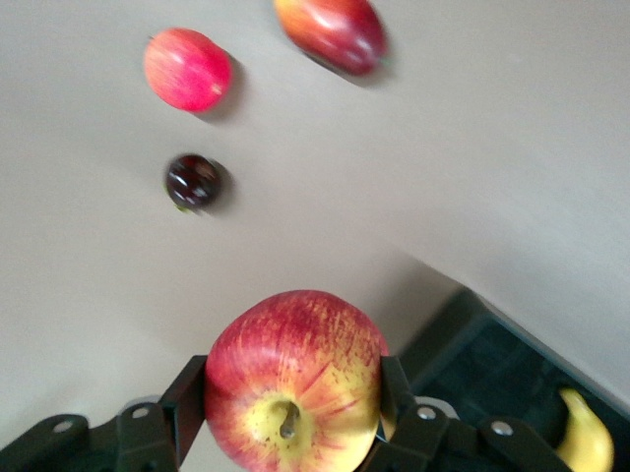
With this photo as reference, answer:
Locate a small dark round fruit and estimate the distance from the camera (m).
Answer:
(194,181), 0.390 m

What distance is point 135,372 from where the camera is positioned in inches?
20.47

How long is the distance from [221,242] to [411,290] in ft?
0.751

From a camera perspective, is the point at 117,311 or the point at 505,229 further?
the point at 117,311

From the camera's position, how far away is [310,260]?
443 mm

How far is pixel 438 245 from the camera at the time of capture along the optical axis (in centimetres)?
41.6

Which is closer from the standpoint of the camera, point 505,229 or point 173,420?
point 173,420

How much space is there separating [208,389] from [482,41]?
15.30 inches

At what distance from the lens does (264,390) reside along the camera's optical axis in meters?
0.130

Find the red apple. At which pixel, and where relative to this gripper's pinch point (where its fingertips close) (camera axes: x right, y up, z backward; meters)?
(185,69), offset (-0.112, 0.220, -0.184)

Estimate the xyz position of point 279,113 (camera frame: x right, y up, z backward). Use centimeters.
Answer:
(-4.2, 13.7, -41.0)

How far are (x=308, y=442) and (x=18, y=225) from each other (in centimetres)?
54.0

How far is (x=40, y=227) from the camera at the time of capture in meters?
0.489

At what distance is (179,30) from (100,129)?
170 millimetres

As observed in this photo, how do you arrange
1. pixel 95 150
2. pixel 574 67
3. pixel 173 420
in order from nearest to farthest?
pixel 173 420, pixel 574 67, pixel 95 150

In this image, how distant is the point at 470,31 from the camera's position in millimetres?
365

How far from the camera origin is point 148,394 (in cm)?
52.6

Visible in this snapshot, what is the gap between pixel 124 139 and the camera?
0.444 m

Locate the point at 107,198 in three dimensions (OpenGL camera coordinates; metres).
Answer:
(-0.258, 0.052, -0.465)

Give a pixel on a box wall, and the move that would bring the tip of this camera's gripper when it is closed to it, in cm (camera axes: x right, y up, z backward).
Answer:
[492, 365], offset (21.1, -8.2, -27.2)
